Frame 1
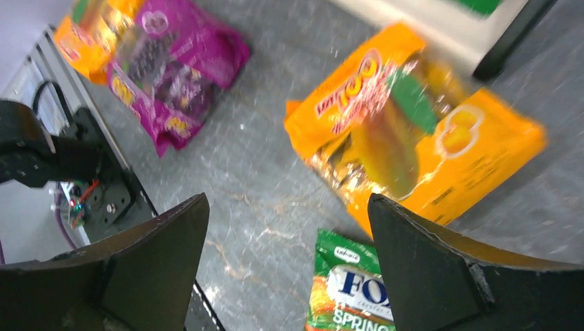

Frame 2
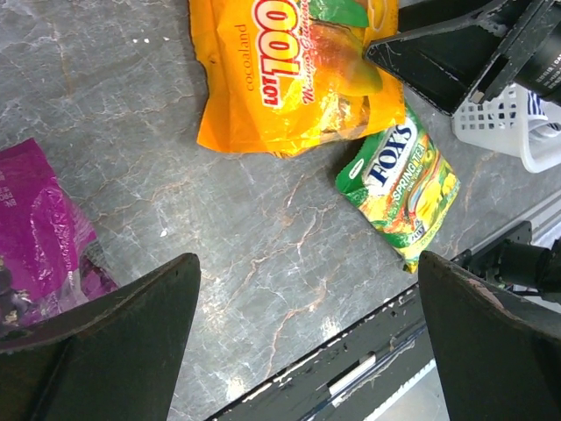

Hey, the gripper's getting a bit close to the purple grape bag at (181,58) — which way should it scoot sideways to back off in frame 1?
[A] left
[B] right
B

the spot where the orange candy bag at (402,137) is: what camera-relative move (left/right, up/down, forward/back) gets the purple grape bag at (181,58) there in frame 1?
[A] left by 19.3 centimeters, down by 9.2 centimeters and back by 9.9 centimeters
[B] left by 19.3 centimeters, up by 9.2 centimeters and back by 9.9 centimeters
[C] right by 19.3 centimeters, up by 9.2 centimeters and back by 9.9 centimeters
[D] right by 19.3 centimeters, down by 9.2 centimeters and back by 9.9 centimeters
D

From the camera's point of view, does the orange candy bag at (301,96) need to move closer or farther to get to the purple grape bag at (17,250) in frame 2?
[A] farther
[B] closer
B

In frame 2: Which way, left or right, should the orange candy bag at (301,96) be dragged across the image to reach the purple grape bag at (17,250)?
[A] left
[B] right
A

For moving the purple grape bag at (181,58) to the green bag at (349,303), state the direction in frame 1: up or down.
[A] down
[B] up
A

